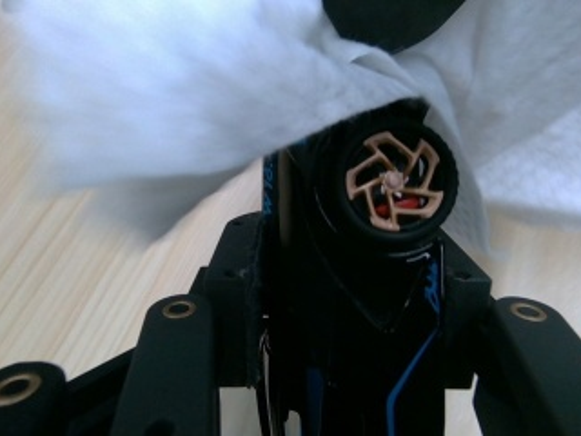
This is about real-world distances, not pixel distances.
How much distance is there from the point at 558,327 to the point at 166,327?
0.065 metres

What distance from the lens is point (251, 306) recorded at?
7.8 centimetres

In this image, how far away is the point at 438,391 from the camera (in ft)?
0.257

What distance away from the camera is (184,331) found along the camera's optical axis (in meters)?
0.064

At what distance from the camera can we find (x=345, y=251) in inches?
3.03

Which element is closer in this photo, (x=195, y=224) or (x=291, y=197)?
(x=291, y=197)

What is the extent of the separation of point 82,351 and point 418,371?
0.508ft

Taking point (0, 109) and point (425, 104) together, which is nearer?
point (425, 104)

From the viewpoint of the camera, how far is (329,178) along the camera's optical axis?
0.242 feet

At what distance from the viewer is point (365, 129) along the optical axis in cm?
7.3

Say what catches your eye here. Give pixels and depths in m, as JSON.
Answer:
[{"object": "small black wheeled toy", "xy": [385, 186], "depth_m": 0.073}]

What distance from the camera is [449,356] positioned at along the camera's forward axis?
0.077 meters

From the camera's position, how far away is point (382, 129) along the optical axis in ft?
0.239

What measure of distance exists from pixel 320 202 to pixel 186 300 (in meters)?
0.031

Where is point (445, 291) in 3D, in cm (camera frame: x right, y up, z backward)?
(2.9, -1.4, -7.4)

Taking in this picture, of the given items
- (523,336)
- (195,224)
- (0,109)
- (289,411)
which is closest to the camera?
(523,336)

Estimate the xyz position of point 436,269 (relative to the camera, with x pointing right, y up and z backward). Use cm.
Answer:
(2.9, -1.0, -7.7)

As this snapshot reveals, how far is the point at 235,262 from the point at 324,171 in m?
0.025
